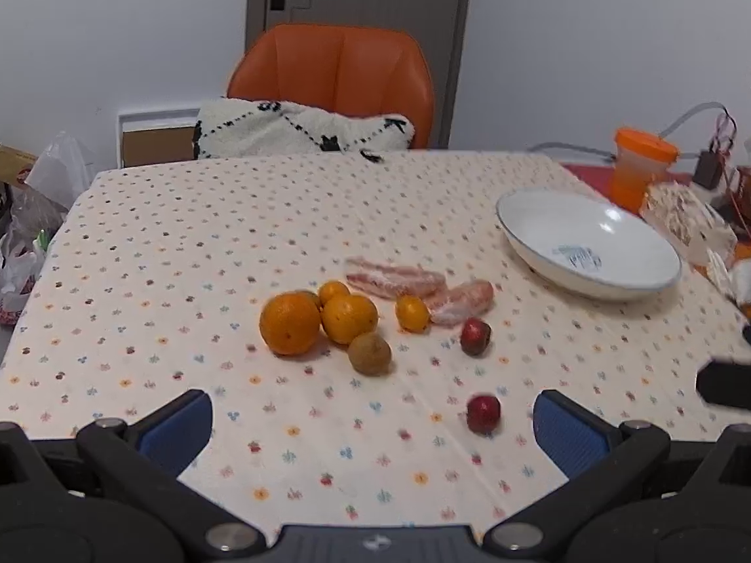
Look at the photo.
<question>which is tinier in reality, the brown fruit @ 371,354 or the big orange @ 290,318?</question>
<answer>brown fruit</answer>
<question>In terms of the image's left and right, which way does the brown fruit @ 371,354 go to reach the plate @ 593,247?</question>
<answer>right</answer>
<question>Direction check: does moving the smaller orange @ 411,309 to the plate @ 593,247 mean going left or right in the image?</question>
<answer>right</answer>
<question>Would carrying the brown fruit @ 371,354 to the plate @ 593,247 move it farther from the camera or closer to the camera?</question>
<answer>farther</answer>
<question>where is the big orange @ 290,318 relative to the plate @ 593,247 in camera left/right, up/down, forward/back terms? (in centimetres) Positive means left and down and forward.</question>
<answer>(29.8, 6.1, -19.5)</answer>
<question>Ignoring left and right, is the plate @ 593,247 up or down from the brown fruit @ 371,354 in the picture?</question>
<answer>up</answer>
